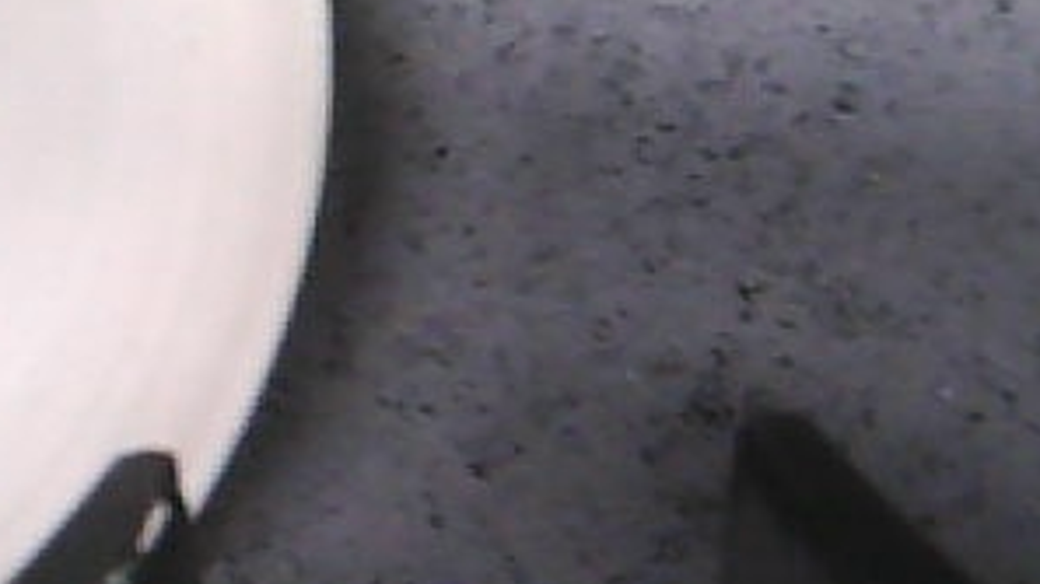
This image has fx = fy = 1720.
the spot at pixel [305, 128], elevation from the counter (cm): 2.6
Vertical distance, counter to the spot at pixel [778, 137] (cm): 0.0
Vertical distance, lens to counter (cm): 22.7
